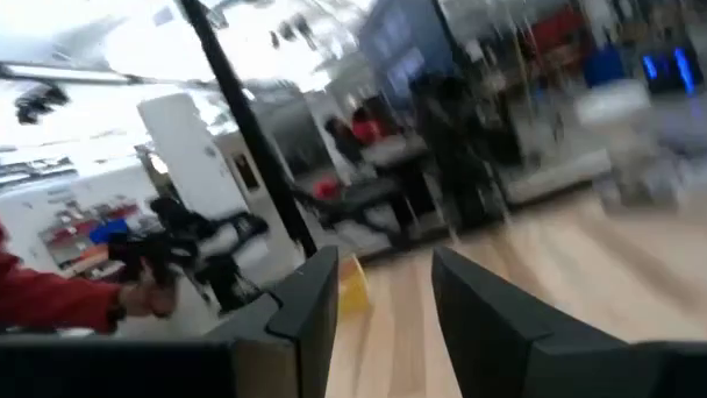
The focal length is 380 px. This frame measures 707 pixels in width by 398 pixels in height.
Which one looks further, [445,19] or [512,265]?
[445,19]

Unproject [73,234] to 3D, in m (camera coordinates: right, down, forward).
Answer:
(-3.050, 0.388, 4.049)

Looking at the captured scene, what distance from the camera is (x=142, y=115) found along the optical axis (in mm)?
4079

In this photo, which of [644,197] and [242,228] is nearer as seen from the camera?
[644,197]

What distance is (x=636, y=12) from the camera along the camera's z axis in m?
4.50

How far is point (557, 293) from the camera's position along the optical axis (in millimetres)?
493

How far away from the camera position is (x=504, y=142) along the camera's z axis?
60.9 centimetres

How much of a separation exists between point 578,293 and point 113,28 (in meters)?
4.56

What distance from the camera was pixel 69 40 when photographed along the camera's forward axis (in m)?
3.53

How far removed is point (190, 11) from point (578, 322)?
86.0cm

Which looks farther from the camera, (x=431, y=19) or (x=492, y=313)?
(x=431, y=19)

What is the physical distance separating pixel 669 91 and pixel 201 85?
5.24 m

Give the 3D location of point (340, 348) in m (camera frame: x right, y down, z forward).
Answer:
(-0.021, 0.231, 0.582)

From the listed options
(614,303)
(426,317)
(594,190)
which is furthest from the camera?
(594,190)

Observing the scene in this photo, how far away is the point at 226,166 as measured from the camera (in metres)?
4.57

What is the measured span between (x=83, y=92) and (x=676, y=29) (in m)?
6.67

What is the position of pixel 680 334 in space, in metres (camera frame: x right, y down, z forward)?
(0.311, 0.129, 0.359)

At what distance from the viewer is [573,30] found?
188.55 inches

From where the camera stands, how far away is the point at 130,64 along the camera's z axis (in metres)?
4.01

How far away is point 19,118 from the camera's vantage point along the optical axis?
148.55 inches

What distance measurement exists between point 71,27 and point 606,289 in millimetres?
4469

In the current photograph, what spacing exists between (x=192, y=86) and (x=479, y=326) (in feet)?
16.39

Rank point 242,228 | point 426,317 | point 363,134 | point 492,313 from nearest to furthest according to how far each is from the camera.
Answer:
point 492,313
point 426,317
point 242,228
point 363,134
